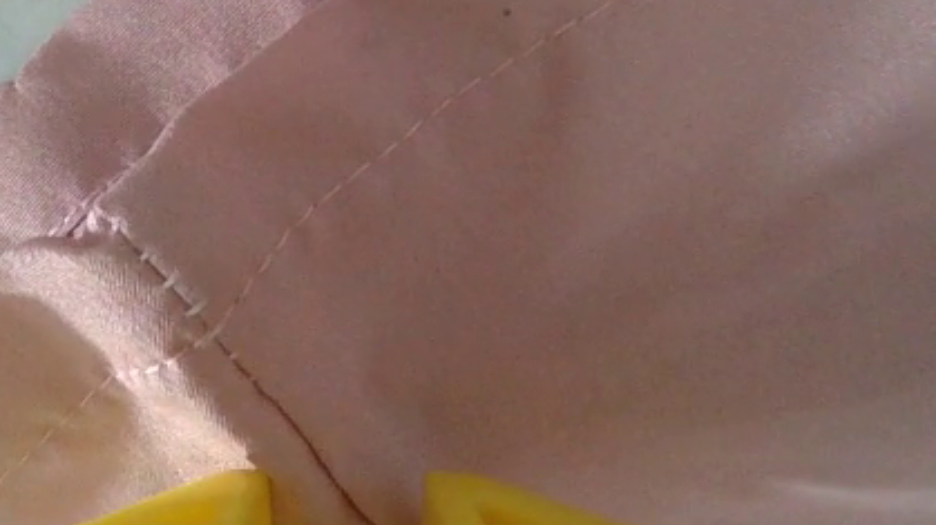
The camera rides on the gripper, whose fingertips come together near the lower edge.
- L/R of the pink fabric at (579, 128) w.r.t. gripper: right
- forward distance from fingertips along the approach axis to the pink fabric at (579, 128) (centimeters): 1.6
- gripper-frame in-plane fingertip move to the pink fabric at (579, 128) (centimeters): 2.4 right, then 3.8 up
